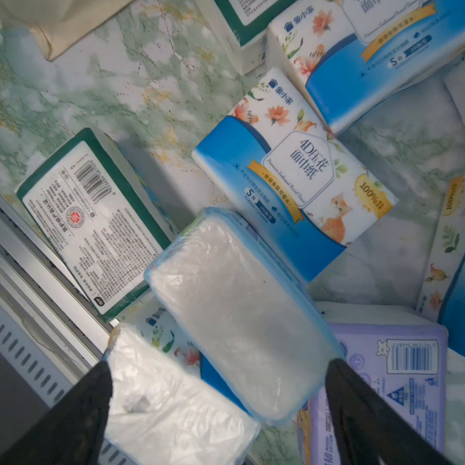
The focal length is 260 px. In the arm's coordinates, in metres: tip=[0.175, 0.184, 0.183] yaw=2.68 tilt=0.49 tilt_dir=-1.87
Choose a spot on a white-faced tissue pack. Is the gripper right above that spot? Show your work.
White-faced tissue pack: pixel (236, 313)
Going straight down, the gripper lands at: (219, 334)
Gap right in the picture ≈ 0.009 m
Gap up in the picture ≈ 0.010 m
Picture right, in the arm's axes = (cos(yaw), sin(yaw)) = (cos(2.68), sin(2.68)) = (-0.895, 0.445)
Picture up, in the arm's axes = (-sin(yaw), cos(yaw)) = (-0.445, -0.895)
Move = gap right × picture right + gap up × picture up = 0.009 × (-0.895, 0.445) + 0.010 × (-0.445, -0.895) = (-0.013, -0.005) m
Goal = tip + move = (0.175, 0.184) + (-0.013, -0.005) = (0.162, 0.179) m
Distance to move = √((-0.013)² + (-0.005)²) = 0.014 m
Lined up (within 0.02 m)? 0.014 < 0.02, so yes
